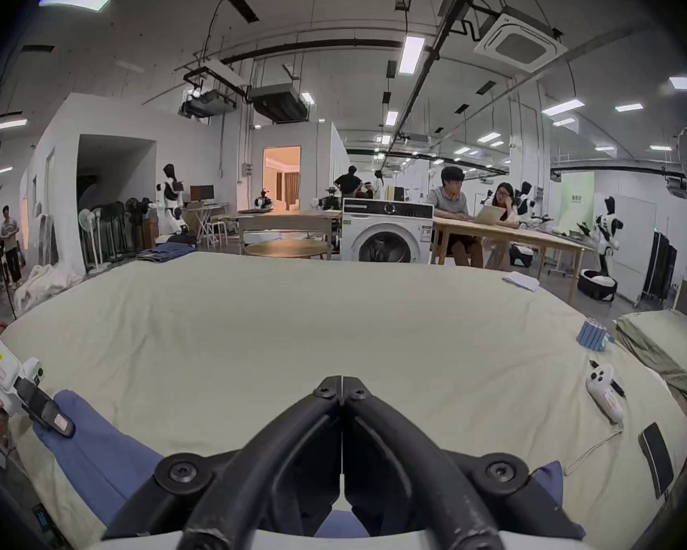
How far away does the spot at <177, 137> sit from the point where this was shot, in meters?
About 3.750 meters from the camera.
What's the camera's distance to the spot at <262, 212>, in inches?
Maybe 65.6 inches.
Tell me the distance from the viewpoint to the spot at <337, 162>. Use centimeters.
The depth is 671.4 centimeters.
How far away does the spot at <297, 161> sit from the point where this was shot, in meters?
I'd say 6.156 meters.
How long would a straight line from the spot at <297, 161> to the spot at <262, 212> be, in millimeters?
Around 5366 millimeters, point to point.
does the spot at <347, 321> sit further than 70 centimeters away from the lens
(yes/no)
No
